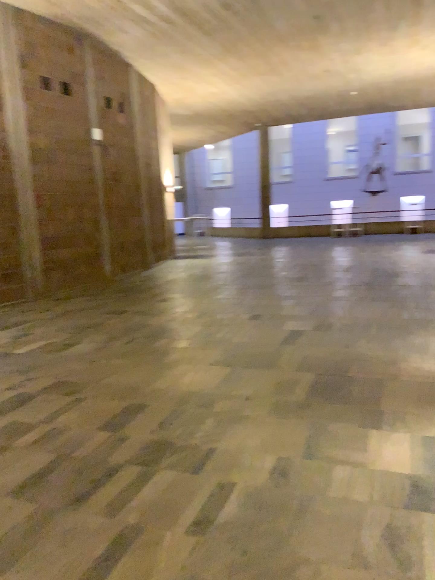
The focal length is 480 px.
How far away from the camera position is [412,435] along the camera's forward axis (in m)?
2.85

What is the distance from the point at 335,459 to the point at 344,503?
1.27ft

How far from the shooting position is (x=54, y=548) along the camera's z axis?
2.05 meters

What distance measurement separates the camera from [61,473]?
265cm

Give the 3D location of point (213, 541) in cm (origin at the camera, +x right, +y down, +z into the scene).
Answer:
(-2, 109, 204)

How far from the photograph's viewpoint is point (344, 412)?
319 centimetres

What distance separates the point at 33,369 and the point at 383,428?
3.04 metres

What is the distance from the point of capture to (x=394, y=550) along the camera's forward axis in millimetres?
1933

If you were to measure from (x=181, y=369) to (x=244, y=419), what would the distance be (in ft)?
3.74

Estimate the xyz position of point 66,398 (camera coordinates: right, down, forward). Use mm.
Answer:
(-1151, 879, 3682)

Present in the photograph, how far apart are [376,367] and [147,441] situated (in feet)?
6.76

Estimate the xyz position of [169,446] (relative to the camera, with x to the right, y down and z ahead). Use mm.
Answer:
(-277, 968, 2869)

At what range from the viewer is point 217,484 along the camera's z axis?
2.44 m

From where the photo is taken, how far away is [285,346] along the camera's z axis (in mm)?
4680

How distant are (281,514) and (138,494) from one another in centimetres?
72

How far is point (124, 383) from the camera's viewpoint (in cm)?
394

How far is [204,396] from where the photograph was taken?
3582 millimetres
